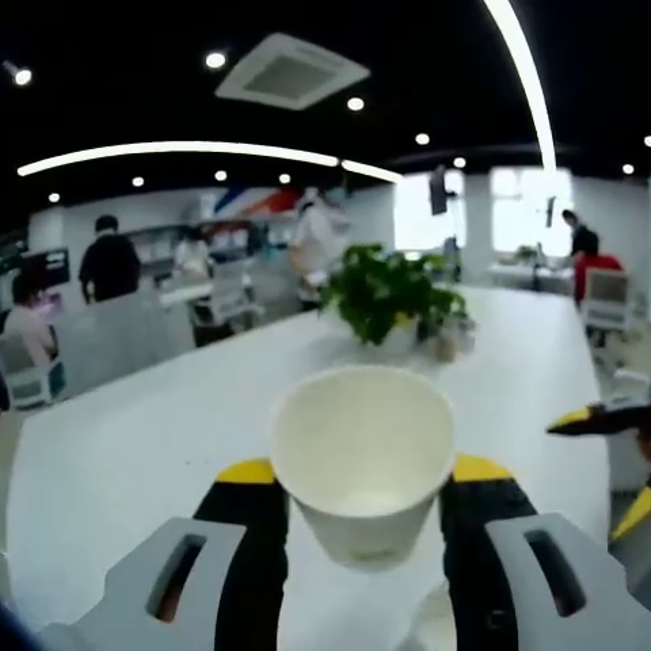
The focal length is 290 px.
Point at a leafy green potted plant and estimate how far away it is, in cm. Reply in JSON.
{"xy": [391, 294], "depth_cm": 67.5}
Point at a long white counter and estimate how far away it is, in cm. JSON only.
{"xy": [163, 434], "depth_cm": 47.0}
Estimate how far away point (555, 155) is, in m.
3.401
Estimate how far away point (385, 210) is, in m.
5.704
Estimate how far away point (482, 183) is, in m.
4.532
